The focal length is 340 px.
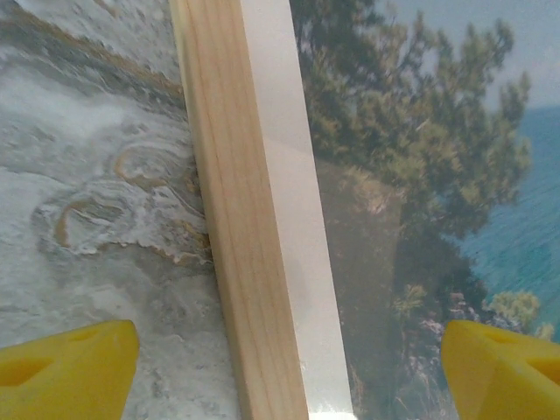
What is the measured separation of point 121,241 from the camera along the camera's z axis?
0.370 ft

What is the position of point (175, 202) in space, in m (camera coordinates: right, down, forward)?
(-0.038, -0.003, 0.120)

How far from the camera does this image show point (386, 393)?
153mm

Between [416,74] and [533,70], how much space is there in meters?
0.09

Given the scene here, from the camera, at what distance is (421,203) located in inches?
6.40

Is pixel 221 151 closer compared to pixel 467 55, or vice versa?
pixel 221 151

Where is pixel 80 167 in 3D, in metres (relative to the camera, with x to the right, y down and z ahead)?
(-0.065, -0.014, 0.108)

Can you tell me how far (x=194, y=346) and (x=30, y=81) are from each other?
100 mm

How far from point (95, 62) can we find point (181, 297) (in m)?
0.08

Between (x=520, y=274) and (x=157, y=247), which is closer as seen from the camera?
(x=157, y=247)

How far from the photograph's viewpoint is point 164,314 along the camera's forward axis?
0.12m

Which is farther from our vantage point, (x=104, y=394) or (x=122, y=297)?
(x=122, y=297)

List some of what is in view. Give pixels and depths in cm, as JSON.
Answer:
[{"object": "wooden bar", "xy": [236, 245], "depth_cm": 11.5}]

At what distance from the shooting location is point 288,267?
0.14m

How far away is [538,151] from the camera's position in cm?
20.4

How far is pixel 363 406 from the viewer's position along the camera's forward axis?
0.15 meters

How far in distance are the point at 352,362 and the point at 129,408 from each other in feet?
0.28

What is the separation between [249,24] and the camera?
0.431 feet
